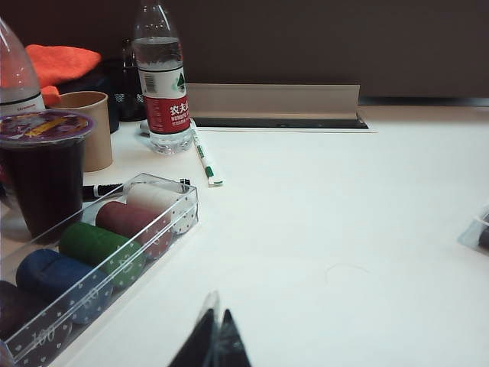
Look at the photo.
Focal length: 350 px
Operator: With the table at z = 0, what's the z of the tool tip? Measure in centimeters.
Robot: 14.6 cm
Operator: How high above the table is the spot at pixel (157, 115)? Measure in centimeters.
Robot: 6.3 cm
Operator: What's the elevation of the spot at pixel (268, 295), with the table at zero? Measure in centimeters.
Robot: 0.0 cm
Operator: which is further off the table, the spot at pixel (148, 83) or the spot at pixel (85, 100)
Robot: the spot at pixel (148, 83)
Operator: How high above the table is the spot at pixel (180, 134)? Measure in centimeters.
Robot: 3.0 cm
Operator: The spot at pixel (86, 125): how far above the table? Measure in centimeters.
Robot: 11.4 cm
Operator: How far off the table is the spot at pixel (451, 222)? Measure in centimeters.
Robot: 0.0 cm
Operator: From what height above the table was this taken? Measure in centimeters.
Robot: 22.7 cm
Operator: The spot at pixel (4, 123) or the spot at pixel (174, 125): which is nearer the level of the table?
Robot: the spot at pixel (174, 125)
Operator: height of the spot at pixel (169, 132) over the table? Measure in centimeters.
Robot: 3.6 cm
